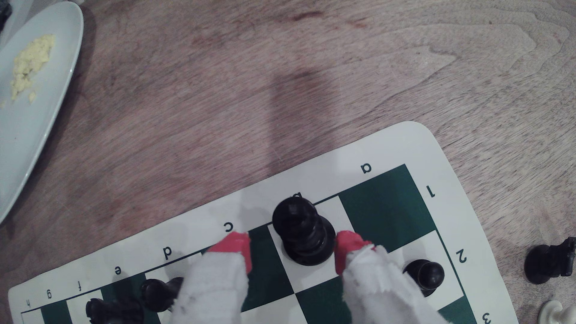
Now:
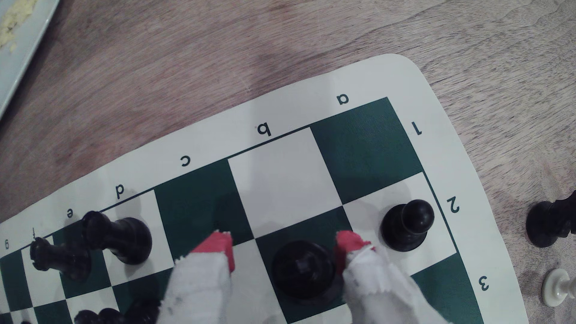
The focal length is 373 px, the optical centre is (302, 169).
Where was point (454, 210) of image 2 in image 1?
[462, 260]
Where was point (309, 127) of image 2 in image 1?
[337, 195]
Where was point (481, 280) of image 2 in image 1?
[485, 316]
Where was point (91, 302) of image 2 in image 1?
out of view
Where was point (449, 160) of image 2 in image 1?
[459, 217]
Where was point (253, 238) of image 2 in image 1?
[293, 293]
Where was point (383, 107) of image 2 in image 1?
[401, 174]
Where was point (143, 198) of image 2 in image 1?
[191, 259]
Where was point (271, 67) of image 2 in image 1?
[300, 137]
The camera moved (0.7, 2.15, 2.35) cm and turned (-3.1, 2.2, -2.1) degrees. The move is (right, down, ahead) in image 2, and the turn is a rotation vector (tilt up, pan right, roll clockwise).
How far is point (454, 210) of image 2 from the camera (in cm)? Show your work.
Match in image 1: (462, 260)
Lens distortion: too large to triangulate
Depth by eye ≈ 14.2 cm
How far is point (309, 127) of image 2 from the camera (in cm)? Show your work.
Match in image 1: (337, 195)
Lens distortion: small
Corrected for the turn = (337, 195) rotated by (3.1, -2.2, 2.1) degrees = (322, 176)
Disparity in y = 176 - 127 = 49 px
Pixels from centre = 176 - 169 = 7 px
Depth = (focal length · move down - pixels from centre · move ahead) / disparity = (373 · 2.15 - 7 · 2.35) / 49 = (801.95 - 16.45) / 49 = 785.5 / 49 = 16.0 cm
